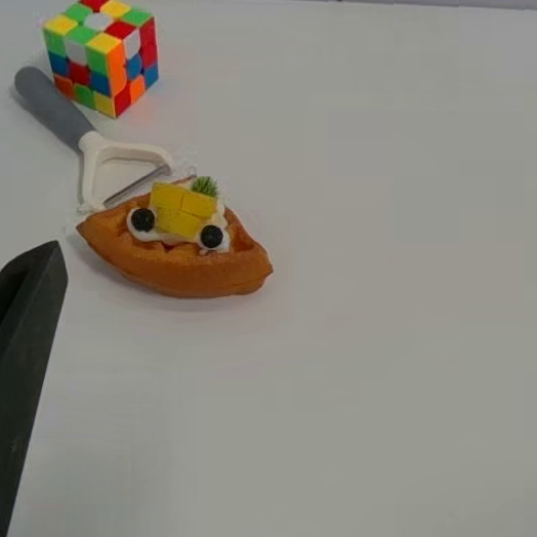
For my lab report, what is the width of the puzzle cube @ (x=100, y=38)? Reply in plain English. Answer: The real-world width of the puzzle cube @ (x=100, y=38) is close to 85 mm.
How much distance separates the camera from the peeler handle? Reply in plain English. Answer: The camera is separated from the peeler handle by 464 mm.
